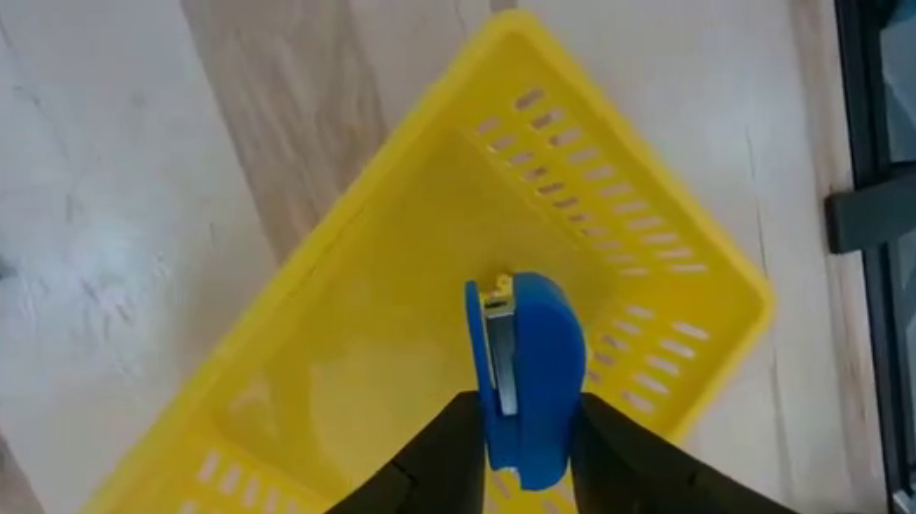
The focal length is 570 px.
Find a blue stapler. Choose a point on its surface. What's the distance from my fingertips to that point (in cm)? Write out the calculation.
Where the fingertips would meet: pixel (531, 416), depth ≈ 11.0 cm
Blue stapler: pixel (525, 386), depth ≈ 9.6 cm
Forward = object depth - fingertip depth = 9.6 - 11.0 = -1.4 cm
Right of the fingertips ≈ -0.2 cm
Down from the fingertips ≈ -0.7 cm
Total distance = √(forward² + right² + down²) = √((-1.4)² + (-0.2)² + (-0.7)²) = 1.6 cm
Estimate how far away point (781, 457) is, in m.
0.253
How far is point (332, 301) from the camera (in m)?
0.179
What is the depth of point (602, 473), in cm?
8.6
